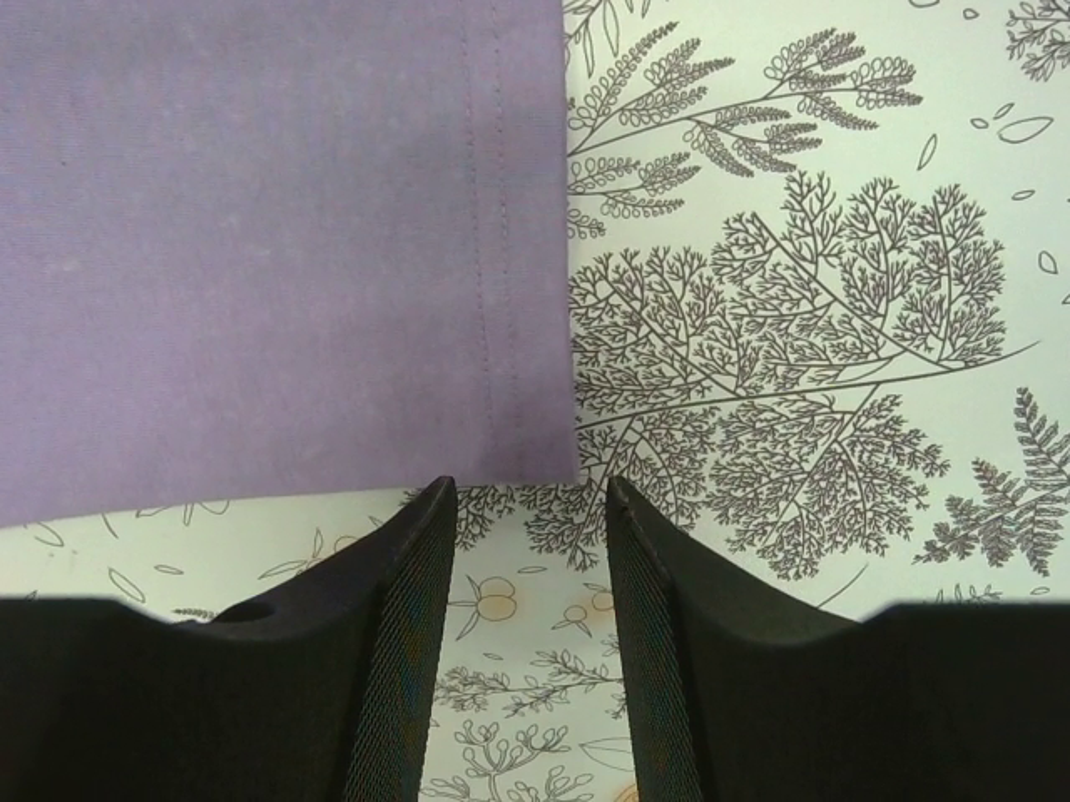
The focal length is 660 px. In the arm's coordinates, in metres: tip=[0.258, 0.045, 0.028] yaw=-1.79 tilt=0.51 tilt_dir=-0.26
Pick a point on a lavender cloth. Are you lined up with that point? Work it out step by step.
Lavender cloth: pixel (285, 274)
Spot straight below the gripper: (528, 457)
Gap right in the image ≈ -0.055 m
Gap up in the image ≈ 0.046 m
Image right, in the arm's axes = (cos(yaw), sin(yaw)) = (cos(-1.79), sin(-1.79)) = (-0.217, -0.976)
Image up, in the arm's axes = (-sin(yaw), cos(yaw)) = (0.976, -0.217)
Move = gap right * image right + gap up * image up = -0.055 * (-0.217, -0.976) + 0.046 * (0.976, -0.217) = (0.057, 0.044) m
Target = tip + move = (0.258, 0.045) + (0.057, 0.044) = (0.315, 0.089) m
Length of the move = sqrt(0.057^2 + 0.044^2) = 0.072 m
Lined up (within 0.02 m)? 0.072 >= 0.02, so no
